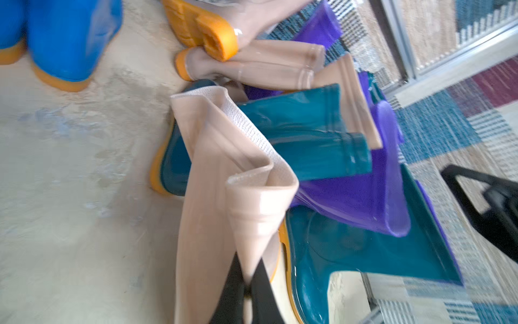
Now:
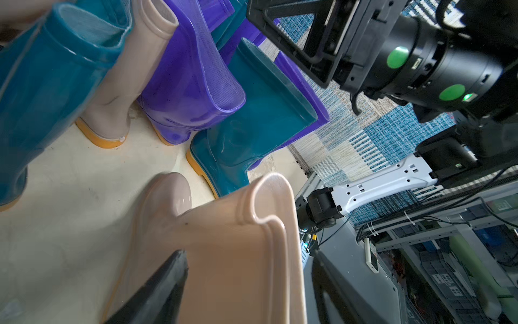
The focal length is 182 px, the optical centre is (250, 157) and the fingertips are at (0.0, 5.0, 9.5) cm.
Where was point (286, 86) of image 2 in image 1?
[436, 228]
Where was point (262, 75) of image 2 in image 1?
[411, 204]
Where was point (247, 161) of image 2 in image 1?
[342, 266]
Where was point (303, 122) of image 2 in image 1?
[441, 274]
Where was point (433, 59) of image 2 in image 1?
out of view
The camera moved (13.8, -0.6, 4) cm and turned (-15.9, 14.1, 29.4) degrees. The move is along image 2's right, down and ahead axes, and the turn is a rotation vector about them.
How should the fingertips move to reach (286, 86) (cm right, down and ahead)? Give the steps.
In image 1: (436, 228)
Lens distortion: small
Without the rotation = (436, 228) rotated by (15.9, -14.1, -29.4) degrees = (360, 98)
Shift in x = 360 - 286 = 74 px
Pixels from centre = 360 - 250 = 110 px
Depth = (focal length * move right - pixels from centre * move ahead) / shift = (182 * 13.8 - 110 * 4) / 74 = (2511.6 - 440) / 74 = 2071.6 / 74 = 28.0 cm
Right of the camera: about 5.5 cm
Down from the camera: about -10.2 cm
Offset = (right, down, depth) - fingertips = (5.5, -10.2, 28.0) - (0.0, 5.0, 9.5) = (5.5, -15.2, 18.5) cm
Is that point where the fingertips would close? no
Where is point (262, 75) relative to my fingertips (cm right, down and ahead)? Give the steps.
In image 1: (411, 204)
Lens distortion: small
Without the rotation = (411, 204) rotated by (15.9, -14.1, -29.4) degrees = (338, 89)
Shift in x = 338 - 262 = 76 px
Pixels from centre = 338 - 250 = 88 px
Depth = (focal length * move right - pixels from centre * move ahead) / shift = (182 * 13.8 - 88 * 4) / 76 = (2511.6 - 352) / 76 = 2159.6 / 76 = 28.4 cm
Right of the camera: about 1.9 cm
Down from the camera: about -12.0 cm
Offset = (right, down, depth) - fingertips = (1.9, -12.0, 28.4) - (0.0, 5.0, 9.5) = (1.9, -17.0, 18.9) cm
Is that point where the fingertips would close? no
